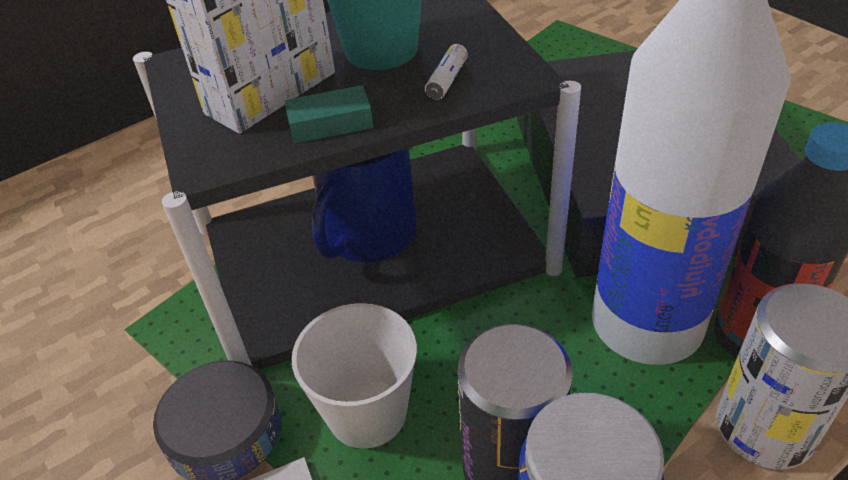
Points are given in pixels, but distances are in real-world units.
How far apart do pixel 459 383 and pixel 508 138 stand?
397 millimetres

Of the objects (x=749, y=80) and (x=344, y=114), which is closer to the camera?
(x=749, y=80)

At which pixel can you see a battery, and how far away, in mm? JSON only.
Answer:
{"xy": [446, 72], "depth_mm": 506}

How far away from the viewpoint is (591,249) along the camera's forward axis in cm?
60.8

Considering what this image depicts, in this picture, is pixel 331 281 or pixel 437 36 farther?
pixel 331 281

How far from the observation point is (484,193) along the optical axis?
0.696 meters

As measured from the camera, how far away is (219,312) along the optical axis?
1.696 ft

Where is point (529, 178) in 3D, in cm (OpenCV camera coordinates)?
(10.3, -6.0, 72.5)

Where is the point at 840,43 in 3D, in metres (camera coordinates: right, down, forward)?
(0.482, -0.227, 0.859)

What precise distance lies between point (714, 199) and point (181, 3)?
0.339 metres

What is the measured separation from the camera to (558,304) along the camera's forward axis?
0.613 metres

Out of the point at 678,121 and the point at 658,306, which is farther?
the point at 658,306

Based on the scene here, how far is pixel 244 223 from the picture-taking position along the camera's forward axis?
687mm

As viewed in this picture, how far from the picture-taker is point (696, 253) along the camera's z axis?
478mm

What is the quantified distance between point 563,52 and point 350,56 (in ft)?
1.361

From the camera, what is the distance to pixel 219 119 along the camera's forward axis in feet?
1.639

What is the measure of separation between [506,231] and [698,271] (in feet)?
0.660

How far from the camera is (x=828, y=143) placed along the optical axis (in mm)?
441

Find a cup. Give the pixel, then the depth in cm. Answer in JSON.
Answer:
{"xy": [357, 371], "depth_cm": 56.1}
